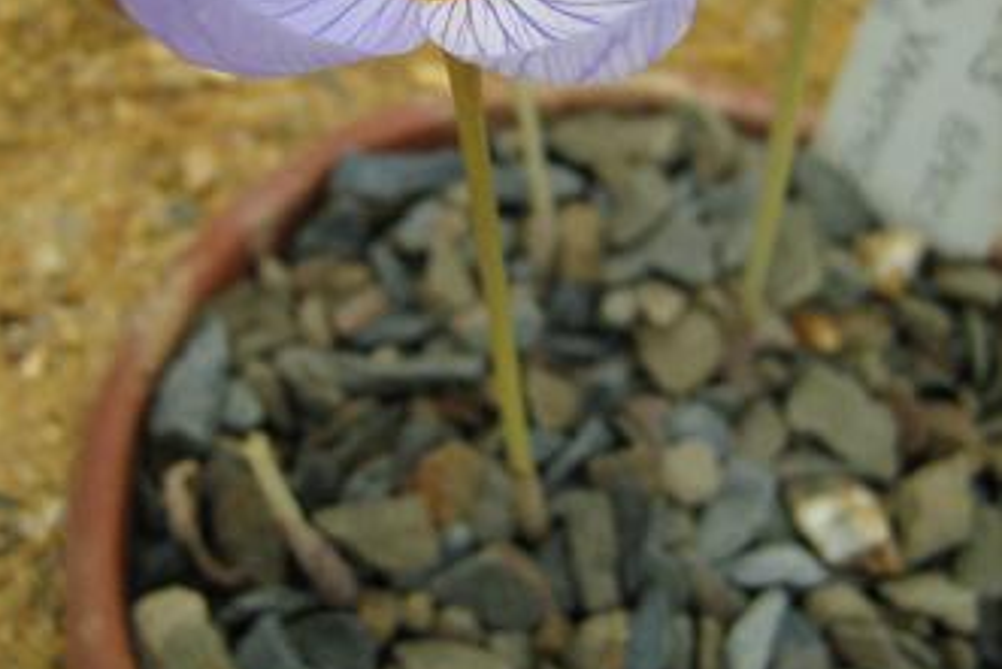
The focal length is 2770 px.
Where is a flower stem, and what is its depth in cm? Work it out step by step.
Pixel: (497, 295)
Opposite edges: (455, 59), (534, 531)
Span in pixels = sqrt((534 - 455)^2 + (531 - 59)^2) = 479 px
Physical span ≈ 4.4 cm
Distance = focal length * physical span / span in pixels = 2770 * 4.4 / 479 = 25.4 cm
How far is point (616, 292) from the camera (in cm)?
32.7
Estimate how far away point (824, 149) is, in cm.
34.1
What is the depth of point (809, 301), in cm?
33.1
